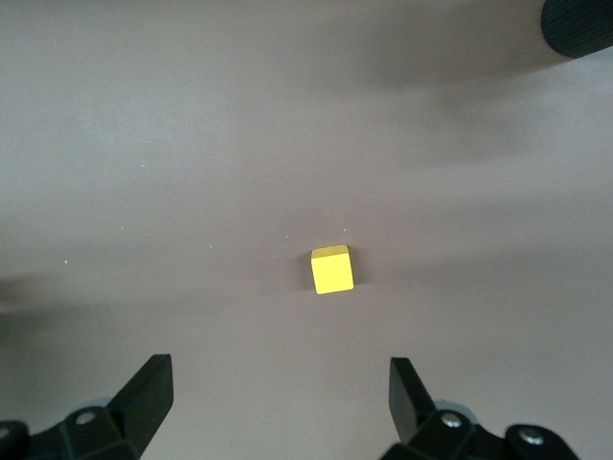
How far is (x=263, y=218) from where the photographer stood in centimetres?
51.5

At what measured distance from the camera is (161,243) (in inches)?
20.84

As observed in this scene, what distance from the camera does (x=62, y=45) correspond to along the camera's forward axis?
18.84 inches

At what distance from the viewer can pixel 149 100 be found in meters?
0.488

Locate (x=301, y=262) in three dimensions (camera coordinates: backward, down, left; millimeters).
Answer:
(-526, 43, 11)

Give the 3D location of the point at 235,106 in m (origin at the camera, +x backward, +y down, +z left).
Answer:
(-0.485, -0.163, 0.097)

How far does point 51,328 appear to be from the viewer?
0.566 metres

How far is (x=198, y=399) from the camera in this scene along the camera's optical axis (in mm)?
581

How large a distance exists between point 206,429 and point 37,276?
0.351 metres

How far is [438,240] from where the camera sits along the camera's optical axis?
1.674 feet

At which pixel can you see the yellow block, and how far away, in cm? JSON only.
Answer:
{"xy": [332, 269], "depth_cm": 47.5}

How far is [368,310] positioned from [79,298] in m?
0.431

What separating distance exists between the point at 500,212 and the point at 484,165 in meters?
0.068

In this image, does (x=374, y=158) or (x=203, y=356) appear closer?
(x=374, y=158)

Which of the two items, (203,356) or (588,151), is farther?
(203,356)

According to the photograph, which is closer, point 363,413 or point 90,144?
point 90,144

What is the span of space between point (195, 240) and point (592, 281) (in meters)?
0.560

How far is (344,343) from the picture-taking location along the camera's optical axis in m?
0.549
